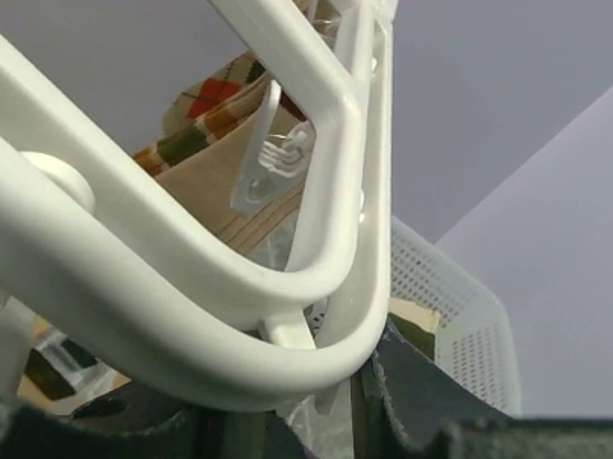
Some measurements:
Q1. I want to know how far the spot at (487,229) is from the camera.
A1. Roughly 103.9 cm

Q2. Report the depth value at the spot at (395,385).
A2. Roughly 8.5 cm

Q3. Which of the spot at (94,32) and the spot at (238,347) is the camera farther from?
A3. The spot at (94,32)

